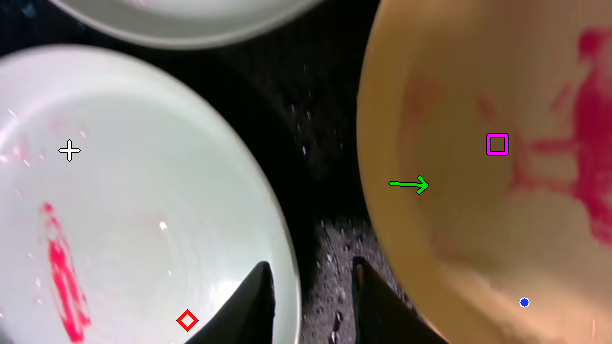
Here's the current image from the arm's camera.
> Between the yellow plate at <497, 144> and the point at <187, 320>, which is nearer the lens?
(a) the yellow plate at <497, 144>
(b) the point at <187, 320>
(a) the yellow plate at <497, 144>
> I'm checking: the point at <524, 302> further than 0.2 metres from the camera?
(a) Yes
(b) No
(b) No
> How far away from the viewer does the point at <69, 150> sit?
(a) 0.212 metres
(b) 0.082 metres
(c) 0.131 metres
(c) 0.131 metres
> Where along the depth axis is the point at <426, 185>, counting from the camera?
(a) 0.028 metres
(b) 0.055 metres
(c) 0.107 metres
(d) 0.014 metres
(c) 0.107 metres
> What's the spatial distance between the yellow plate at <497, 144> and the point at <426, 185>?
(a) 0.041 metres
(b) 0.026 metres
(b) 0.026 metres
